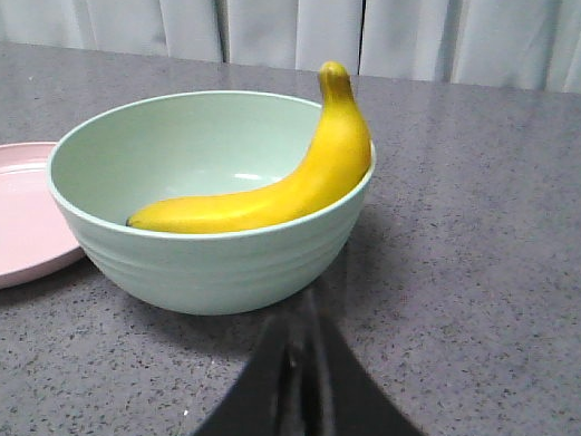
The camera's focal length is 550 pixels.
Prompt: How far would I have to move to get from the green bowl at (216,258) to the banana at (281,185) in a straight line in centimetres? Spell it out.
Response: Nine centimetres.

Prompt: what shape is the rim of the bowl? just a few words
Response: round

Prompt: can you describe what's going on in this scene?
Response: a pale green bowl sits on a dark grey speckled surface with a yellow banana resting inside it. part of a pink plate shows at the left edge, and there's a light, panelled backdrop behind. a dark, blurry shape pokes in at the bottom of the view.

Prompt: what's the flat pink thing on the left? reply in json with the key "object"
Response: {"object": "plate"}

